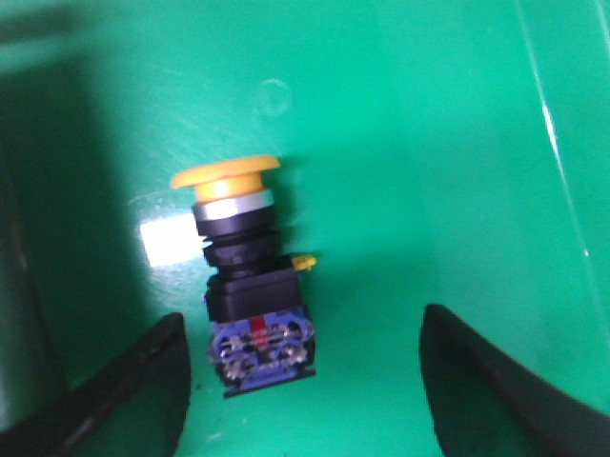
**How much distance lies between the point at [273, 80] and the point at [316, 417], point to point?
A) 3 in
B) 5 in
C) 2 in**
B) 5 in

**Which lies at the greater depth: the point at [273, 80] or the point at [202, 168]?
A) the point at [202, 168]
B) the point at [273, 80]**
B) the point at [273, 80]

**How far does the point at [475, 66] lie from the point of view of this shot?
A) 5 in
B) 8 in
C) 13 in
D) 3 in**
B) 8 in

**Can you measure the point at [475, 66] to the point at [202, 168]?**
5 in

**Can you tell me which is farther away, the point at [19, 275] or the point at [316, 417]?
A) the point at [19, 275]
B) the point at [316, 417]**
B) the point at [316, 417]

**Need depth of the point at [490, 119] from the camera.
A) 3 in
B) 5 in
C) 8 in**
C) 8 in

**What's the distance to the point at [202, 24] from the camera position?
A) 19 in
B) 7 in
C) 31 in
D) 12 in**
B) 7 in

